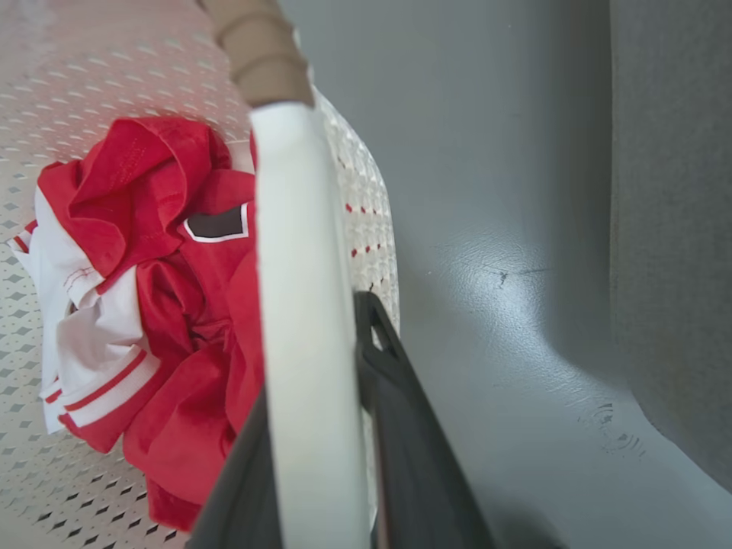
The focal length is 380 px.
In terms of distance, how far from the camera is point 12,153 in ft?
0.607

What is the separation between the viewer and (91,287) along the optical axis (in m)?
0.186

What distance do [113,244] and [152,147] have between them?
2.18 inches

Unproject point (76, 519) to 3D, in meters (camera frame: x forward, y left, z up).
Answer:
(0.194, 0.167, -0.143)

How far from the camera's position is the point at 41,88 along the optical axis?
0.158 m

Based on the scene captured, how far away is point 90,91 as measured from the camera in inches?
6.49

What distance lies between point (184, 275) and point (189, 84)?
9.5cm

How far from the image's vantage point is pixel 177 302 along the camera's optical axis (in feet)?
0.628

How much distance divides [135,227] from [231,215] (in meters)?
0.061

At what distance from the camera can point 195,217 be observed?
18.1cm

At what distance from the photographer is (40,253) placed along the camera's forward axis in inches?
7.66

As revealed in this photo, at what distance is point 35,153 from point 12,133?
0.017 m

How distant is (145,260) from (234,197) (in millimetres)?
60

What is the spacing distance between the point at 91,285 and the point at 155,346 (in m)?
0.050

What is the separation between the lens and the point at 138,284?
0.184 m

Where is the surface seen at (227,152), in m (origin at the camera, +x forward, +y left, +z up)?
(0.195, 0.075, 0.066)

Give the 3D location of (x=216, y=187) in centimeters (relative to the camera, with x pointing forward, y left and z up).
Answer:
(18.6, 7.7, 4.5)

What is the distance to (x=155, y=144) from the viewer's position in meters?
0.177
